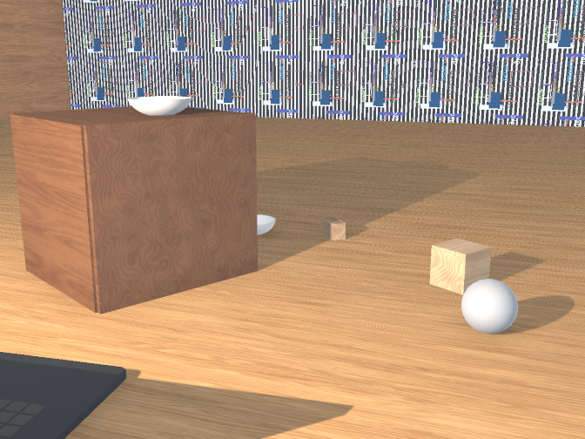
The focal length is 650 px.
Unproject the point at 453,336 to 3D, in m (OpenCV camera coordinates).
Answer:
(0.197, 0.143, 0.797)

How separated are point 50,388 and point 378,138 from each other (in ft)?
7.490

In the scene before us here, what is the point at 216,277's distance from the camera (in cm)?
98.6

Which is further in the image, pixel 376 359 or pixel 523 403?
pixel 376 359

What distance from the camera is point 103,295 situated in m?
0.862

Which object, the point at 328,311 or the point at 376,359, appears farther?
the point at 328,311

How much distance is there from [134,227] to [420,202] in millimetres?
840

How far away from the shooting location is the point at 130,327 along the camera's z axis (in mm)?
823

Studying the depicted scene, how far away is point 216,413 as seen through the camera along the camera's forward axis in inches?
24.53

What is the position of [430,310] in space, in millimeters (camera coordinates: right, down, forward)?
(186, 123, 880)

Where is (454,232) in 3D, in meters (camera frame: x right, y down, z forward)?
(0.317, 0.025, 1.276)

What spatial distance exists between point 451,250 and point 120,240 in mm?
465

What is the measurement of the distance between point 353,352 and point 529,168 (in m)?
1.449

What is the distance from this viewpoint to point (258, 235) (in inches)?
49.24

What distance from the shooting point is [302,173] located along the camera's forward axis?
1.923 metres

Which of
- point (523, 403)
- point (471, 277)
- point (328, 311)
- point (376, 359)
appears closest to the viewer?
point (523, 403)

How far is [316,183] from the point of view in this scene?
5.824 feet

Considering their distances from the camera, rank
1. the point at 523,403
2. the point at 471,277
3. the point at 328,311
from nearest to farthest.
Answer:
the point at 523,403, the point at 328,311, the point at 471,277

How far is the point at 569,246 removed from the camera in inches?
46.52

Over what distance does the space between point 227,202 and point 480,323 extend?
0.405m

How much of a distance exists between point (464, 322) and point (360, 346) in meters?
0.157

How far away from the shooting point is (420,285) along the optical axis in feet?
3.206

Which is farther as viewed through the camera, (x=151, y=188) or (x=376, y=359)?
(x=151, y=188)
